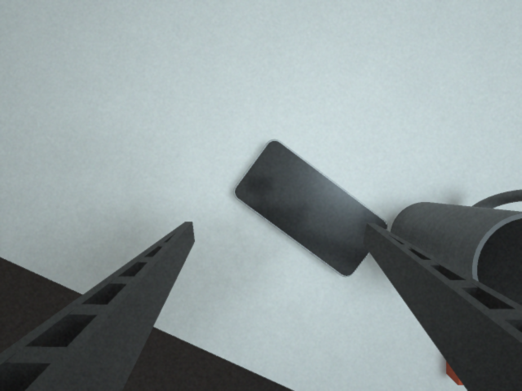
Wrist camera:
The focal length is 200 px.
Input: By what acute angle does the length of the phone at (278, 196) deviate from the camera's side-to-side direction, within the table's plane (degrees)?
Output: 37
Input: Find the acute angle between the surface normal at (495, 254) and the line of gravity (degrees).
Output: 90
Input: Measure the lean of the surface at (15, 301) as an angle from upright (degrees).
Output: 0
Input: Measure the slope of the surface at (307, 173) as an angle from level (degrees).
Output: 0
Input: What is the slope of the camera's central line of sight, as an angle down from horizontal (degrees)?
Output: 87
